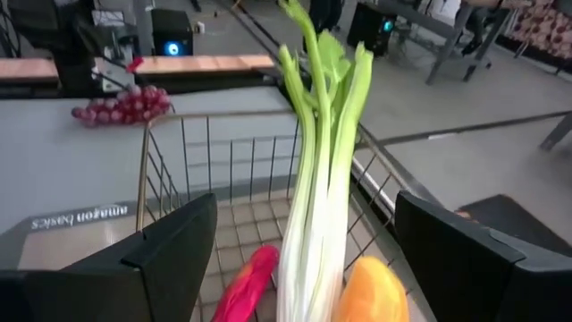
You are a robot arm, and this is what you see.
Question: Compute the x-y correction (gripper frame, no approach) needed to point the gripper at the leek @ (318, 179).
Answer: 2.2 cm to the right, then 6.2 cm down

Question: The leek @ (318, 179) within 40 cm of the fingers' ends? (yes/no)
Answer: yes

